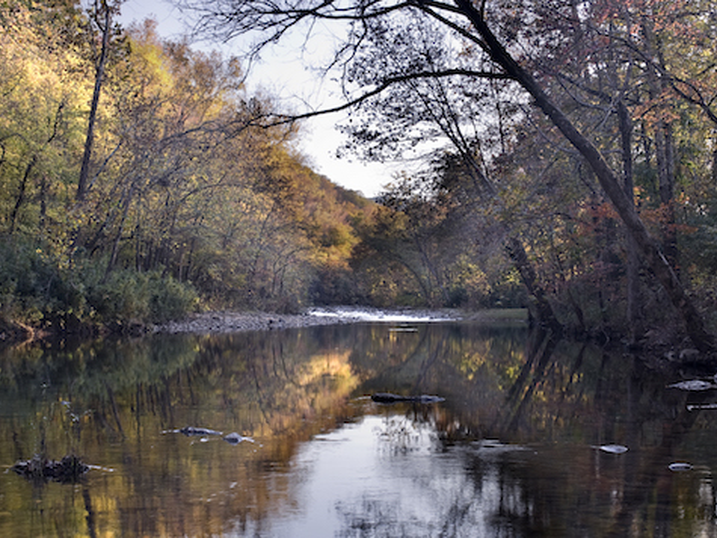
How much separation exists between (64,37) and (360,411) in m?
15.6

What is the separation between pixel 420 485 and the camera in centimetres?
569

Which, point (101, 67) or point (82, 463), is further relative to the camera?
point (101, 67)

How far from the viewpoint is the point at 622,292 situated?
22.1 m

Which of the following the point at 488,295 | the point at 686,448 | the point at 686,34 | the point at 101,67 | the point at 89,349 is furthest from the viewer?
the point at 488,295

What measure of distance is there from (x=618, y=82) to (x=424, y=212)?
31.2ft

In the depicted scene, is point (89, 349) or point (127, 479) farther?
point (89, 349)

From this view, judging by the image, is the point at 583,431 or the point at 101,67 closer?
the point at 583,431

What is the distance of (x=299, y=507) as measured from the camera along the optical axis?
199 inches

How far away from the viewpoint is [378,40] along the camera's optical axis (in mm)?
12553

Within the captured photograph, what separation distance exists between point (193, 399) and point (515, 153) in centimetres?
1157

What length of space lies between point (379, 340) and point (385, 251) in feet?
117

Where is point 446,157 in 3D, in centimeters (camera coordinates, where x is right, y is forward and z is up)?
(270, 2336, 343)

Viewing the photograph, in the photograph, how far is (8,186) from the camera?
93.6 feet

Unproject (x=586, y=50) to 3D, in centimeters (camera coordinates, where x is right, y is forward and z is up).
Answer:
(410, 1359, 392)

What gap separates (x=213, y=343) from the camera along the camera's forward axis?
21.0m

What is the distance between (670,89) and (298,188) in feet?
104

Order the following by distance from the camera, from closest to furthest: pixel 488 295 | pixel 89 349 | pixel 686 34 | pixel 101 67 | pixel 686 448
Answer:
pixel 686 448 < pixel 686 34 < pixel 89 349 < pixel 101 67 < pixel 488 295

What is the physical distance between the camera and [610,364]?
15.4 metres

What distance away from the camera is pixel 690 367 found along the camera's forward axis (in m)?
14.6

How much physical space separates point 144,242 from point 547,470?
1144 inches

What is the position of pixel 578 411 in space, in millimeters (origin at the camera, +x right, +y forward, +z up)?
(2732, 9369, -1768)

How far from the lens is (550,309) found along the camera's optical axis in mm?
29447
